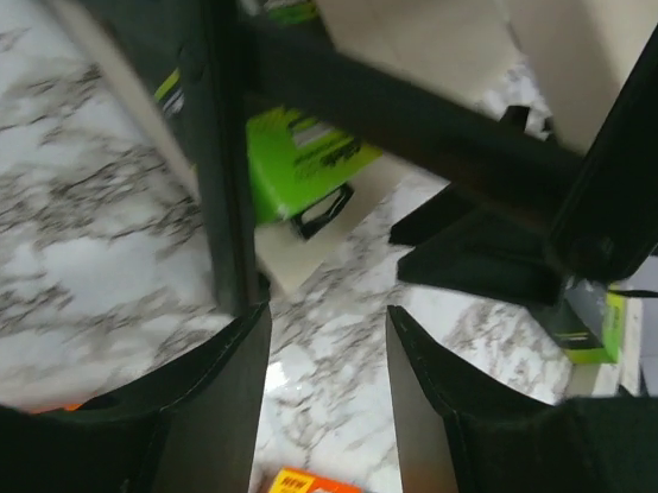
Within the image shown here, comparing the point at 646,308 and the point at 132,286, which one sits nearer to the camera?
the point at 132,286

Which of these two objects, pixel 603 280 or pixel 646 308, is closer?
pixel 603 280

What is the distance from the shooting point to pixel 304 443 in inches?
12.35

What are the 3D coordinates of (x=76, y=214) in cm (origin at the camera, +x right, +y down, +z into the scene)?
(-13.2, -1.7, 24.7)

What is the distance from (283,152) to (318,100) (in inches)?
3.31

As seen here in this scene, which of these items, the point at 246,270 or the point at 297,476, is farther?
the point at 297,476

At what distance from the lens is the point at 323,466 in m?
0.321

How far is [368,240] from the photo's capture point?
1.260 feet

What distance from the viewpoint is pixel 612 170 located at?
0.104 meters

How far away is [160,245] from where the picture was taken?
27.3cm

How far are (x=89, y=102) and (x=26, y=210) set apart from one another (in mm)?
69

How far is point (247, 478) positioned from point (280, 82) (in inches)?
4.66

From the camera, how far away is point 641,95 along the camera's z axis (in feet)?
0.305

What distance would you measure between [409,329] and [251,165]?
0.131 meters

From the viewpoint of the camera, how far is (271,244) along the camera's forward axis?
26.7 cm

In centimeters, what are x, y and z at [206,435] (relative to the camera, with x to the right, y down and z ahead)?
(-2.2, 3.4, 8.4)

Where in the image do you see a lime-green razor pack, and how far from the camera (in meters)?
(303, 157), 0.239 meters

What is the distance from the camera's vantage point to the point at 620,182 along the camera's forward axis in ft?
0.341
